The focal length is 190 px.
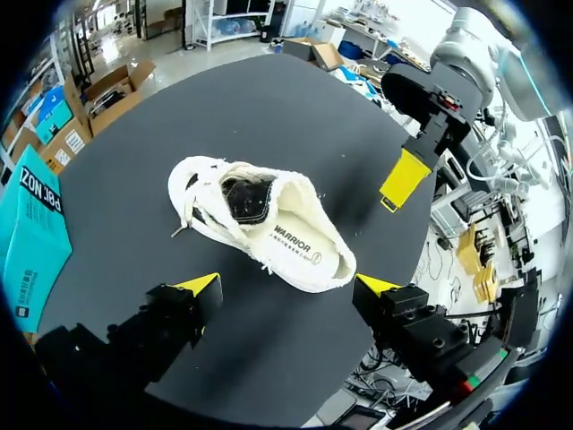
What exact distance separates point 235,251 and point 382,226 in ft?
0.805

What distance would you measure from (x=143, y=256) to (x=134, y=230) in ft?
0.138

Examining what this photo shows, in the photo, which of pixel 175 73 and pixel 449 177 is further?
pixel 175 73

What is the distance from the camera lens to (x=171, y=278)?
19.6cm

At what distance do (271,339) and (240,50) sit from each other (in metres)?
3.121

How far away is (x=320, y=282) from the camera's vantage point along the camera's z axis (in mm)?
202

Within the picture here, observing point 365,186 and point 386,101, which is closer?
point 365,186

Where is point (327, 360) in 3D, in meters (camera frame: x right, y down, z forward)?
(0.054, 0.209, 0.197)

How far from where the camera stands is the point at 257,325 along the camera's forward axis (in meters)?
0.201

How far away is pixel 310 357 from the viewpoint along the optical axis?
19.6cm

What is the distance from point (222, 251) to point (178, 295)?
16.7cm

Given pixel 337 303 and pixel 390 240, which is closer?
pixel 337 303

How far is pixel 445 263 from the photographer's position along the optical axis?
1301mm

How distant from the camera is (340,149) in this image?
1.157 feet

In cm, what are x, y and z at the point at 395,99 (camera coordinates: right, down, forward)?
(11.8, -12.1, 15.8)

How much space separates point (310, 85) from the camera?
1.446ft

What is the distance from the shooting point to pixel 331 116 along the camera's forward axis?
1.291 ft
